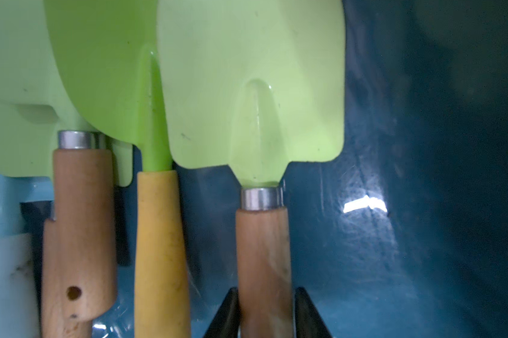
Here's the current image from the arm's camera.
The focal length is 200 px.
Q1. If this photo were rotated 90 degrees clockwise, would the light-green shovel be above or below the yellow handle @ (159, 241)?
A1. below

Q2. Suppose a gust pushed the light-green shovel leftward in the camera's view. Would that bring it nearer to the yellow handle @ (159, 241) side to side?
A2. yes

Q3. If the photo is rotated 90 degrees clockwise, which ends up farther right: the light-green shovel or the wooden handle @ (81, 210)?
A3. the light-green shovel

